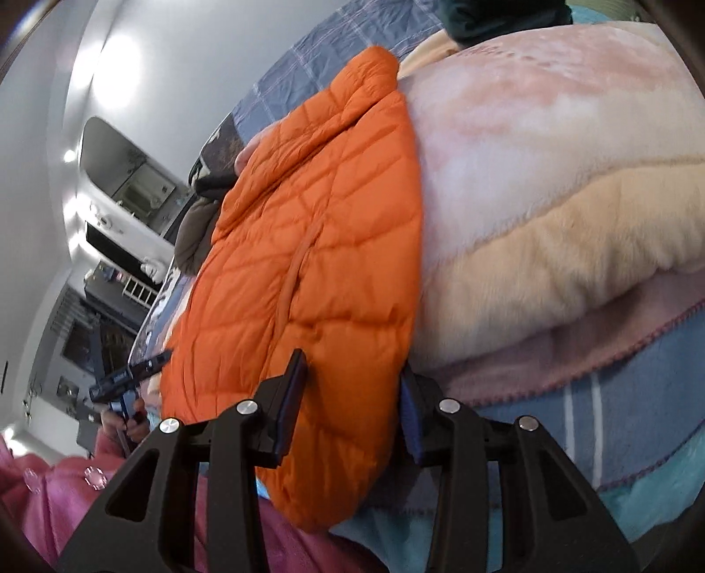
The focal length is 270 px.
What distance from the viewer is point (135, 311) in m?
3.27

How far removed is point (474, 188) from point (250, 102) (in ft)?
5.24

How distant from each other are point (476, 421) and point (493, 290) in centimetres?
4.9

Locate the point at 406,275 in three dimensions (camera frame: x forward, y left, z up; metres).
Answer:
(0.118, -0.025, 0.004)

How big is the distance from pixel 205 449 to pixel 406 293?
0.10 meters

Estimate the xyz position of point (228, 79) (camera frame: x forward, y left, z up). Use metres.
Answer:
(1.158, 0.741, 1.245)

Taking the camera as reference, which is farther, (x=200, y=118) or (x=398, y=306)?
(x=200, y=118)

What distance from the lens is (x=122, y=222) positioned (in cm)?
248.1

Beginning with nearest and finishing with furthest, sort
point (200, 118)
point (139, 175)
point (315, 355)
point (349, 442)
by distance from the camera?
point (349, 442) < point (315, 355) < point (200, 118) < point (139, 175)

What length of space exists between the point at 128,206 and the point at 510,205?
4.50 m

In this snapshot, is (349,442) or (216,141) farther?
(216,141)

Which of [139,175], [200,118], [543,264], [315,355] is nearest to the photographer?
[543,264]

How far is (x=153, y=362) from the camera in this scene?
29.4 cm

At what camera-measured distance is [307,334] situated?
140 mm

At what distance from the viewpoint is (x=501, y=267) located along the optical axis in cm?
9.3

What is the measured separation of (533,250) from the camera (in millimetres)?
85

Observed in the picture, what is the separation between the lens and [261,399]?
3.45 inches

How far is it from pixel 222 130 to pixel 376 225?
174.5 centimetres

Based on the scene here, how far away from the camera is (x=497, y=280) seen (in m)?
0.09

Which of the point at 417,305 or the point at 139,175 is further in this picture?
the point at 139,175

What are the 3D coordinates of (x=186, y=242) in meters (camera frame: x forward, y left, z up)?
(0.747, 0.525, 0.137)

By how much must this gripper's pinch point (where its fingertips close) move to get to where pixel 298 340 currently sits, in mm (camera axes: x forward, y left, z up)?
(12, 29, 7)

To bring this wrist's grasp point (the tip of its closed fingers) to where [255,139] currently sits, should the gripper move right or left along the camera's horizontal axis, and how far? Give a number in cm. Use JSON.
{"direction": "left", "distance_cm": 24.2}

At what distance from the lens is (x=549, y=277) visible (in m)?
0.08

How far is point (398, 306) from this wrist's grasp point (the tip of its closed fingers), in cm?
3.6

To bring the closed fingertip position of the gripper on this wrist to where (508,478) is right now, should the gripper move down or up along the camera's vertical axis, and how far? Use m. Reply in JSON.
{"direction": "down", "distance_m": 0.022}

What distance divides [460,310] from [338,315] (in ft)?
0.20
